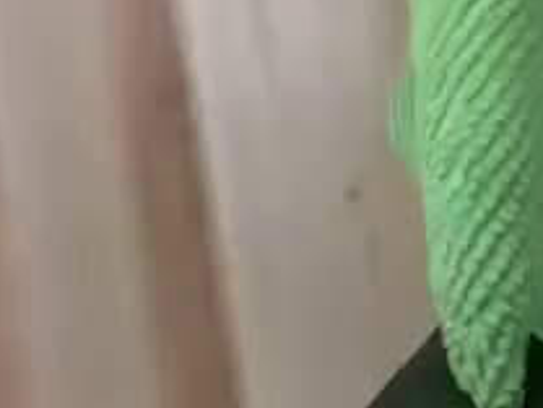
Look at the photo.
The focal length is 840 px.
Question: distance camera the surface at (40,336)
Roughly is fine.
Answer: 0.18 meters

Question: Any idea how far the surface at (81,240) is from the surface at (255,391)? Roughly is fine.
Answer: 0.05 meters

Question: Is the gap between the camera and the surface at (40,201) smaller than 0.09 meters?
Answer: No

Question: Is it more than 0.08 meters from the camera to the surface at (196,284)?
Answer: Yes

